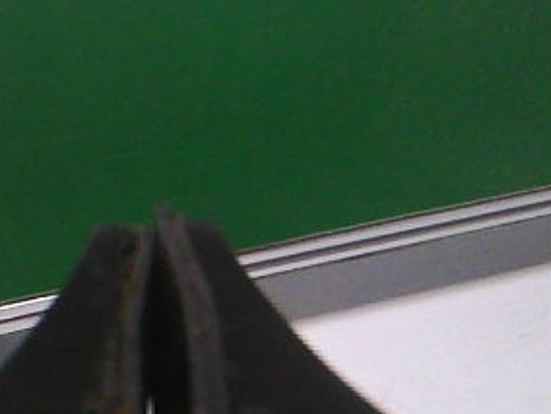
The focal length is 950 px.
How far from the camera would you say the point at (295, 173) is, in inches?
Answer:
Somewhere near 14.7 inches.
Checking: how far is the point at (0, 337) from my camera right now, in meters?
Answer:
It's about 0.335 meters away.
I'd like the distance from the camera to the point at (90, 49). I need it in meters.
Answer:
0.387 meters or so.
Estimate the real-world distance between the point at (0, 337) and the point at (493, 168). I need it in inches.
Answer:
Roughly 7.9 inches.
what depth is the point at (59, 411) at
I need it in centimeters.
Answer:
Somewhere near 7.4 centimeters.
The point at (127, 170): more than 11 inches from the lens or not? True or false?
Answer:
true
